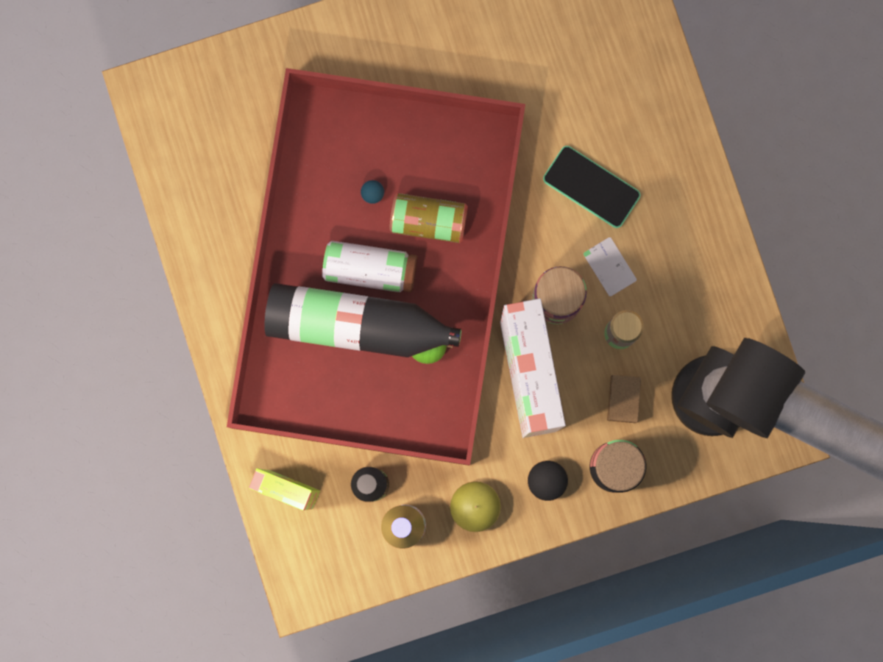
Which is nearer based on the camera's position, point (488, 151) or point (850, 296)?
point (488, 151)

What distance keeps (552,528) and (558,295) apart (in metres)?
0.40

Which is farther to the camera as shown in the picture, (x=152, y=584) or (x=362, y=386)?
(x=152, y=584)

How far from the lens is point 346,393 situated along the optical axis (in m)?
3.05

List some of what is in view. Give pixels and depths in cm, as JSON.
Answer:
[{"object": "ball", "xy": [372, 191], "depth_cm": 303.9}, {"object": "phone", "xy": [591, 187], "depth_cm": 307.0}]

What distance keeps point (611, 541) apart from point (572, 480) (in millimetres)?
774

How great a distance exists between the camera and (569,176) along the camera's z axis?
3072 millimetres

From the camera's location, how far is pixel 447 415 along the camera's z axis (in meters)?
3.04

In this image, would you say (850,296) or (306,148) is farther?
(850,296)

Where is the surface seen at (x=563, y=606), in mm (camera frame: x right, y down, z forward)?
(224, 507, 3374)

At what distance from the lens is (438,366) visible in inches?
120.17

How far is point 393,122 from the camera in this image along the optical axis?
10.135 ft

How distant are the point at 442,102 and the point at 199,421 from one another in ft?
3.47

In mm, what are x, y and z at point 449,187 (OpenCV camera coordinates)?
(14, -242, 3078)

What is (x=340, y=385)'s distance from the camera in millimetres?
3051

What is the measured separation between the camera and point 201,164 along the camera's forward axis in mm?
3090

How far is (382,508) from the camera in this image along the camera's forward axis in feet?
9.96

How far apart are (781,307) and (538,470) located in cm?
103.5
